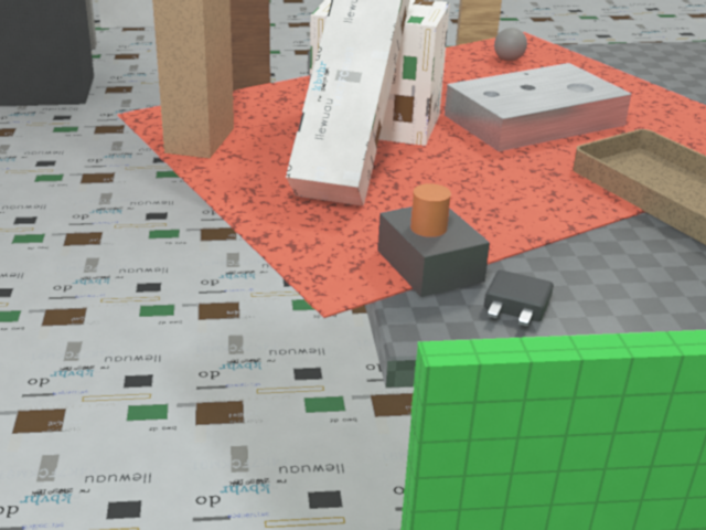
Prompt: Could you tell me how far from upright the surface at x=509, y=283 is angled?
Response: 90 deg

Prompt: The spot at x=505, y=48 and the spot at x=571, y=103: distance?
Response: 208 millimeters

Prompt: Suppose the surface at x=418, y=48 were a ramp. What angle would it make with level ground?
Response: 90 deg

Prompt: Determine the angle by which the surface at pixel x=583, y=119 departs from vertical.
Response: 0 deg

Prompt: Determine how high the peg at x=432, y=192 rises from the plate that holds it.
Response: 31 millimeters

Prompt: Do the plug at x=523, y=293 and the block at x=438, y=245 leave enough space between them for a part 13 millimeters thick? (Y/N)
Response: N

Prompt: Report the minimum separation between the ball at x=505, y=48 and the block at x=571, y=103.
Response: 95 millimeters

